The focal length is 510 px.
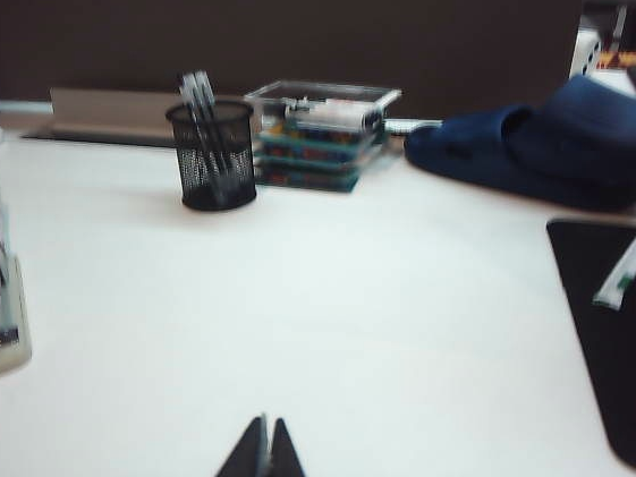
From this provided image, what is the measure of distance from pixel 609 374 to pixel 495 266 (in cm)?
13.4

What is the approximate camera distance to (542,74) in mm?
673

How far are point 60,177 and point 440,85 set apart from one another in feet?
1.690

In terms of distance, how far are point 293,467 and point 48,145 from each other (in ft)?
2.637

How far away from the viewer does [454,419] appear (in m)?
0.299

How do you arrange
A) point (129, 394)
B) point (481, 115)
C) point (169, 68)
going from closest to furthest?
point (129, 394) → point (481, 115) → point (169, 68)

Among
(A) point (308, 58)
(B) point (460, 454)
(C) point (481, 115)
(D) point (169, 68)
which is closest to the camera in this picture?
(B) point (460, 454)

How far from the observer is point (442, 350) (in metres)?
0.349

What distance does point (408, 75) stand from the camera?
0.718 m

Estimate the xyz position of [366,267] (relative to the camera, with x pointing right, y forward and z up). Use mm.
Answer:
(42, 442, -25)

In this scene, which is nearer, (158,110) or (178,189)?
(178,189)

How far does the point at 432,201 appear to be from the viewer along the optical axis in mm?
557

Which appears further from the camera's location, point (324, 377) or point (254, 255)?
point (254, 255)

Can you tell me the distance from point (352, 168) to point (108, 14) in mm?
483

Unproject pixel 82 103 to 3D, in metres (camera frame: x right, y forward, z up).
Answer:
(-0.379, 0.829, 0.217)

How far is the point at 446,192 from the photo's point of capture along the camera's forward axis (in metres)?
0.578

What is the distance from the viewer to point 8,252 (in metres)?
0.458

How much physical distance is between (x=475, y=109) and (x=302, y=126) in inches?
10.29

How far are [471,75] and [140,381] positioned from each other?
0.578 m

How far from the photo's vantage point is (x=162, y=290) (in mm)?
421

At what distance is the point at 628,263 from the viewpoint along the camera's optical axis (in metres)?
0.420

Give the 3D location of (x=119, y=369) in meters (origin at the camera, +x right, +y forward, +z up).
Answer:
(-0.131, 0.342, -0.087)

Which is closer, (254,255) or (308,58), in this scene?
(254,255)
